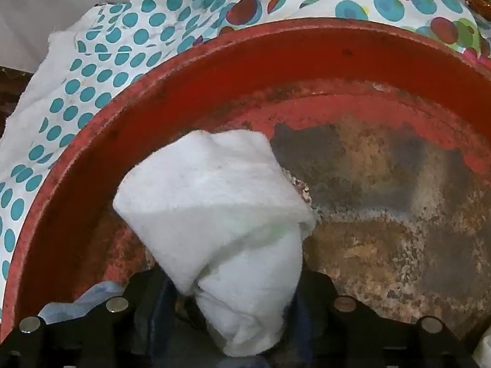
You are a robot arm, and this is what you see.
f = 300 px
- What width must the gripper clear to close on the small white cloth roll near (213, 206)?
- Close to 51 millimeters.
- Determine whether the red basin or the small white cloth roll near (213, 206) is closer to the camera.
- The small white cloth roll is closer.
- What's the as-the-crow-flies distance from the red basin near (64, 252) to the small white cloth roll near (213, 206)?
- They're about 80 millimeters apart.
